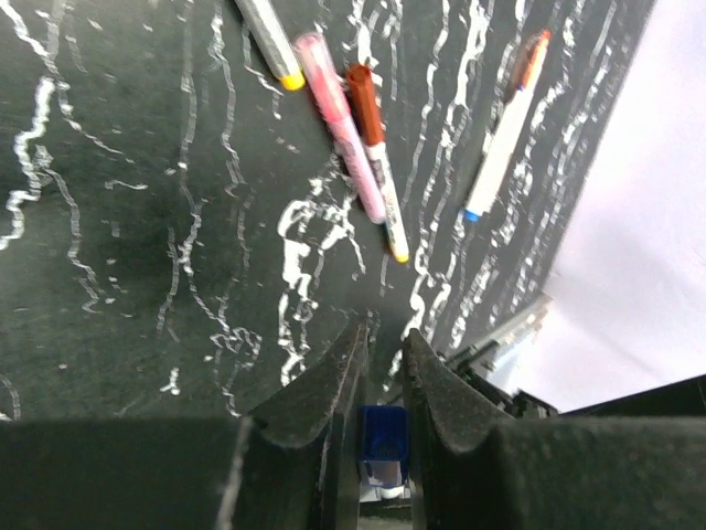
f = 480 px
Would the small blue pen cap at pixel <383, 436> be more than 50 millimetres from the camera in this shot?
Yes.

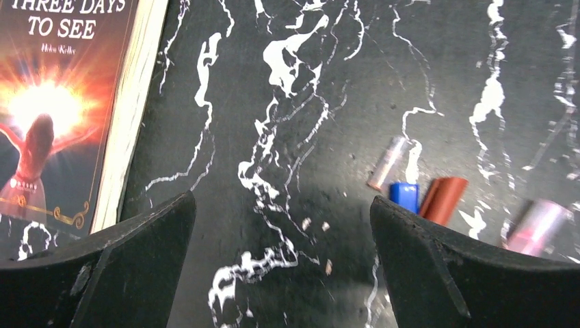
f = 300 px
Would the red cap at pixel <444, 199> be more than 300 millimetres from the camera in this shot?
No.

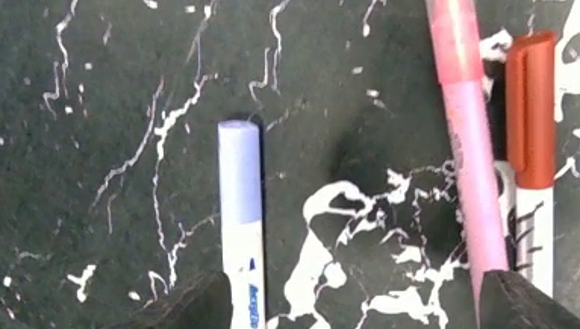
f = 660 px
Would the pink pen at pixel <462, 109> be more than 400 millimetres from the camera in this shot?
No.

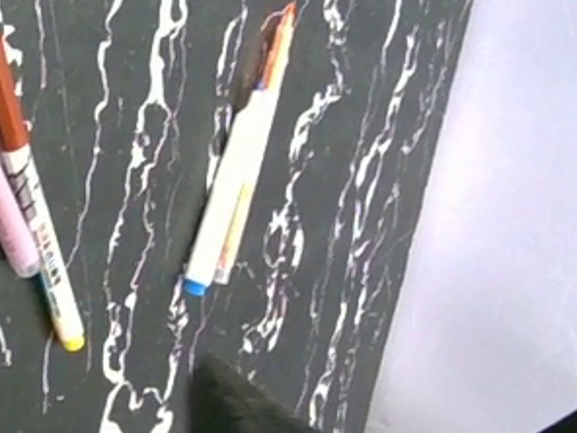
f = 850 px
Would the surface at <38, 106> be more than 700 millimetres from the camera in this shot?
No.

